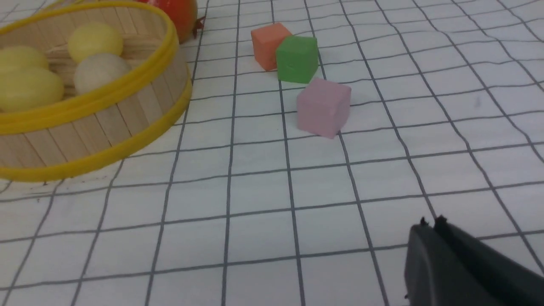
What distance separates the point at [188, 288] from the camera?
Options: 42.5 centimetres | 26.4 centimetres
26.4 centimetres
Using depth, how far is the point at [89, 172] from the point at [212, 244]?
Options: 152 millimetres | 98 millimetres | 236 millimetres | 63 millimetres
152 millimetres
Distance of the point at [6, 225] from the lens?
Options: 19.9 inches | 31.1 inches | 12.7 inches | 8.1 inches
12.7 inches
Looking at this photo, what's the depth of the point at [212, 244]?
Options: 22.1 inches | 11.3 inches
11.3 inches
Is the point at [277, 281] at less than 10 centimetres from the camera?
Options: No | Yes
No
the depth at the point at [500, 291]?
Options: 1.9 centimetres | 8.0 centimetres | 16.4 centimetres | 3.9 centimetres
8.0 centimetres
